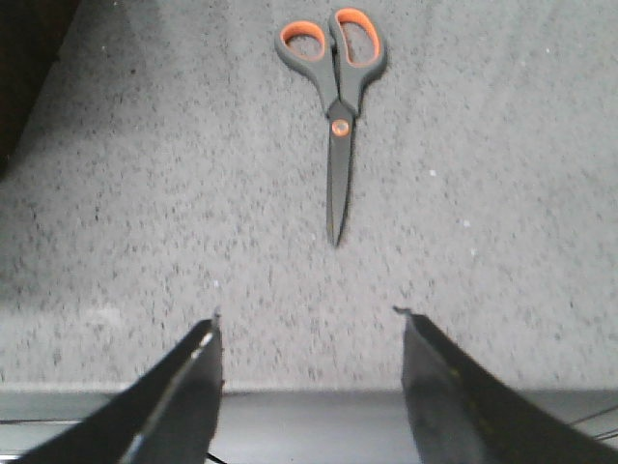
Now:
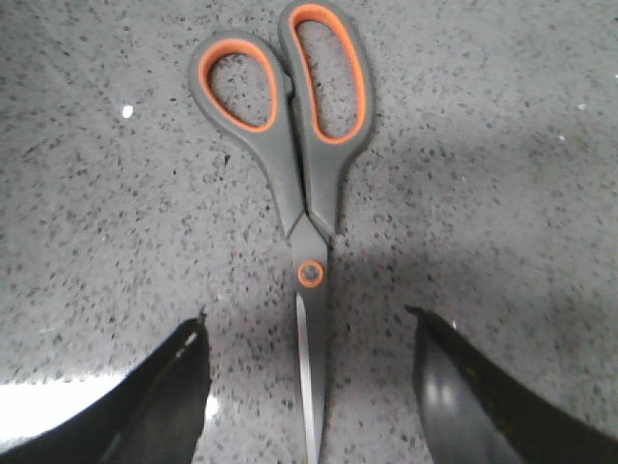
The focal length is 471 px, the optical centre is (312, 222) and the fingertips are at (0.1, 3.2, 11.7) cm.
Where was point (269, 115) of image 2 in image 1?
[320, 52]
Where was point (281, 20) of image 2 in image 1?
[330, 17]
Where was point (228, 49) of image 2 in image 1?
[298, 30]
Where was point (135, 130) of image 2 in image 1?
[240, 66]
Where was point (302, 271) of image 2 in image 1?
[335, 124]
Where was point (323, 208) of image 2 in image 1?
[350, 97]
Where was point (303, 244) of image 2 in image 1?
[337, 115]
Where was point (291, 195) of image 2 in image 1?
[330, 90]
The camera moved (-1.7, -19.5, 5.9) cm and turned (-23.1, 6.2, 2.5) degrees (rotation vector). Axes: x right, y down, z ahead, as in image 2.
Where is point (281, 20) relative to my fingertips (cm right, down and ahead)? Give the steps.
Same point in image 1: (330, 17)
Lens distortion: small
Corrected for the turn = (330, 17) rotated by (23.1, -6.2, -2.5) degrees = (258, -277)
Shift in y = -277 - 20 = -297 px
Pixels from centre = -277 - 222 = -499 px
Depth = (focal length * move down - pixels from centre * move ahead) / shift = (471 * (-19.5) - (-499) * 5.9) / (-297) = (-9184.5 - (-2944.1)) / (-297) = -6240.4 / (-297) = 21.0 cm
Right of the camera = (x - centre x) * depth / focal length = (281 - 312) * 21.0 / 471 = -1.4 cm
Down from the camera = (y - centre y) * depth / focal length = (20 - 222) * 21.0 / 471 = -9.0 cm
Offset = (right, down, depth) - fingertips = (-1.4, -9.0, 21.0) - (0.1, 3.2, 11.7) = (-1.5, -12.2, 9.3) cm
Would the fingertips close on that exact spot? no
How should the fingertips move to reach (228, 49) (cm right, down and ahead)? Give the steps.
Same point in image 1: (298, 30)
Lens distortion: small
Corrected for the turn = (298, 30) rotated by (23.1, -6.2, -2.5) degrees = (217, -256)
Shift in y = -256 - 49 = -305 px
Pixels from centre = -256 - 222 = -478 px
Depth = (focal length * move down - pixels from centre * move ahead) / shift = (471 * (-19.5) - (-478) * 5.9) / (-305) = (-9184.5 - (-2820.2)) / (-305) = -6364.3 / (-305) = 20.9 cm
Right of the camera = (x - centre x) * depth / focal length = (228 - 312) * 20.9 / 471 = -3.7 cm
Down from the camera = (y - centre y) * depth / focal length = (49 - 222) * 20.9 / 471 = -7.7 cm
Offset = (right, down, depth) - fingertips = (-3.7, -7.7, 20.9) - (0.1, 3.2, 11.7) = (-3.8, -10.9, 9.2) cm
Would the fingertips close on that exact spot? no
